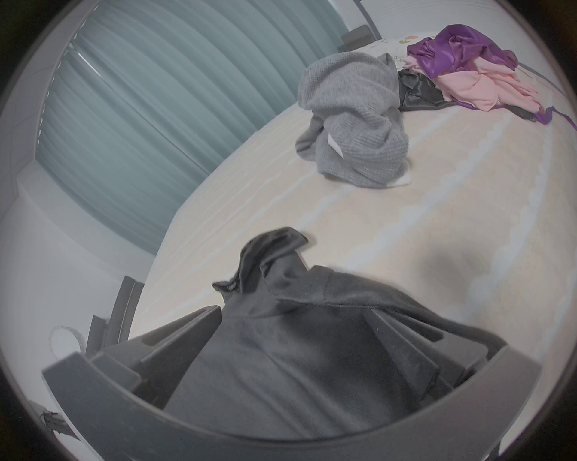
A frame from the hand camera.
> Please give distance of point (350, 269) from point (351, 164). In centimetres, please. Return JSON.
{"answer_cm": 10.0}
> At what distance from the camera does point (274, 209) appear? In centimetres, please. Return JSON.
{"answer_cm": 22.9}
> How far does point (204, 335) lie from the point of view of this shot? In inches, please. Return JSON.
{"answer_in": 2.7}
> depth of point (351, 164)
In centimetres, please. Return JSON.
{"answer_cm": 14.1}
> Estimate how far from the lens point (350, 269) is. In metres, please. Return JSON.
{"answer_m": 0.118}
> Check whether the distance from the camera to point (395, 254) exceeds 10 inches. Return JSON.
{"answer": false}
